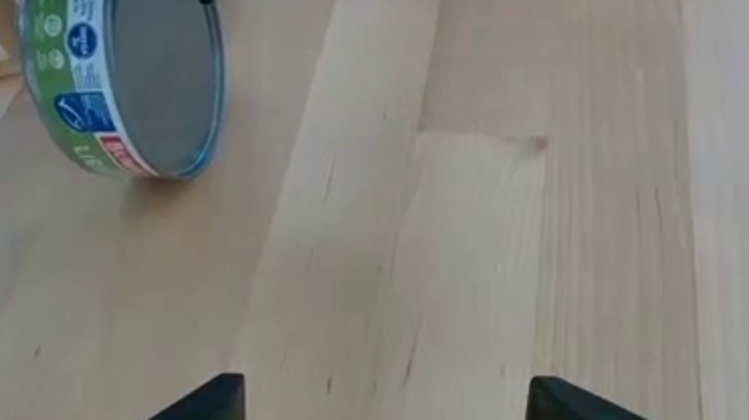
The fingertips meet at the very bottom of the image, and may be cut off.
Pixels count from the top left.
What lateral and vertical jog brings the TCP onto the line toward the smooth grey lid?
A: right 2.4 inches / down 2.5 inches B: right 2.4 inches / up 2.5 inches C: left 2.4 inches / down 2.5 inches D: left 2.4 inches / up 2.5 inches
D

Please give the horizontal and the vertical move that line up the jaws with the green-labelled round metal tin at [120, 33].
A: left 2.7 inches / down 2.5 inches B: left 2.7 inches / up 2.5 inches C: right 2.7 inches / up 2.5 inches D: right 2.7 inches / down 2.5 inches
B

